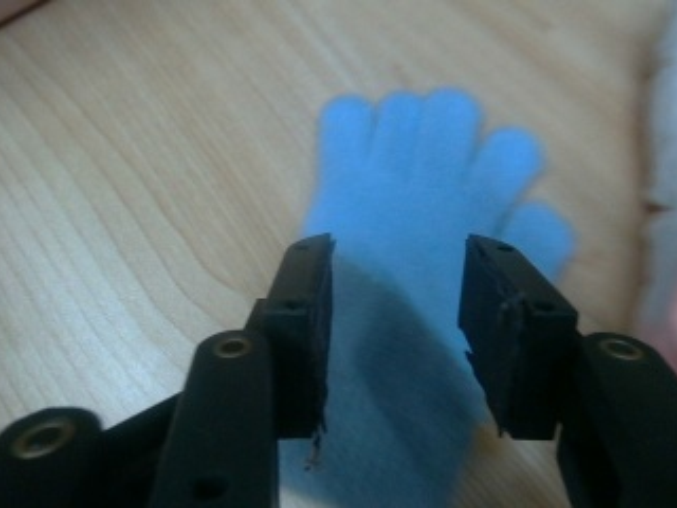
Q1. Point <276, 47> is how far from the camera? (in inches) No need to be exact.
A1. 7 in

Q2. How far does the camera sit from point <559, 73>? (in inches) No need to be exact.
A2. 7 in

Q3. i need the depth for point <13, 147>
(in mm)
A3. 166 mm

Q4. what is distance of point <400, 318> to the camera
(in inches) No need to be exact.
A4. 5 in

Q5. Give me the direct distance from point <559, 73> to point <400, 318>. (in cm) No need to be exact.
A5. 12 cm

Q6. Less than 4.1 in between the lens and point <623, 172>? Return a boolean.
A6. False

